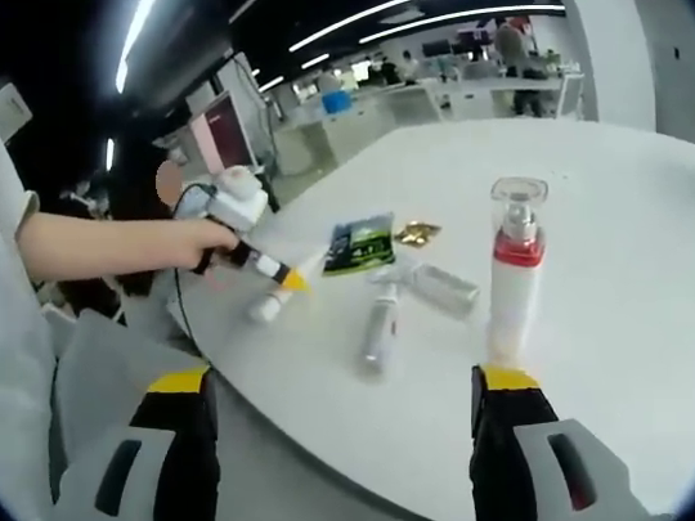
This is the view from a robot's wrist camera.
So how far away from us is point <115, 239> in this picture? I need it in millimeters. About 225 mm.
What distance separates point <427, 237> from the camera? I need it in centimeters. About 42.4 cm.
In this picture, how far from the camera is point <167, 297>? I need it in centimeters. About 58.0 cm.
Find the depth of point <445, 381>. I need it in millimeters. About 233 mm.
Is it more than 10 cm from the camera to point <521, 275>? Yes.
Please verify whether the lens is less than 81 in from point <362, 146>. No.
